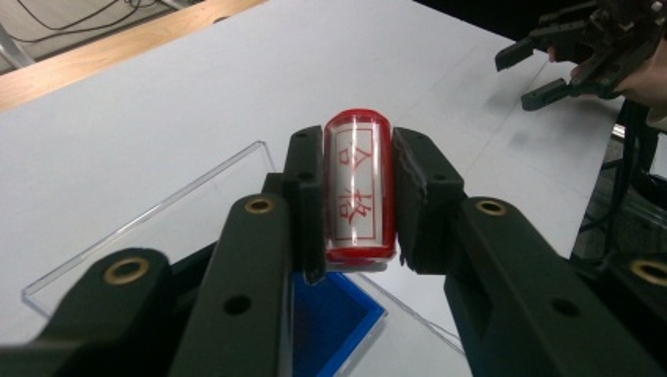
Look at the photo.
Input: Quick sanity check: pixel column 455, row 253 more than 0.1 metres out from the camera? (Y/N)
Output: N
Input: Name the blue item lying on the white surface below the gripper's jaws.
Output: It looks like a blue ink pad or shallow blue tray.
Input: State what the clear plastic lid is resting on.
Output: The white tabletop.
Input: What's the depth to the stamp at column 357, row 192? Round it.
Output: The scene depth at the stamp at column 357, row 192 is 0.10 metres.
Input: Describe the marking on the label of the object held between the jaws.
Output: It has red Chinese characters inside a thin red border on a white background.
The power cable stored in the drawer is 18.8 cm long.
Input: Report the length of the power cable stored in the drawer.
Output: 18.8 cm
